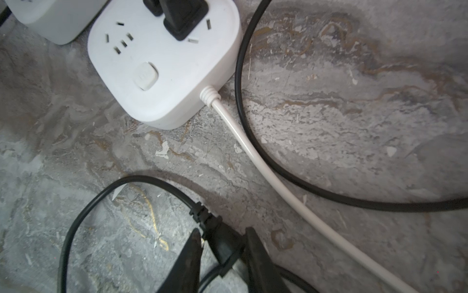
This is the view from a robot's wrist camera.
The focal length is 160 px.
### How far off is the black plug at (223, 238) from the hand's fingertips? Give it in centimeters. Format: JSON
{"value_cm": 0.4}

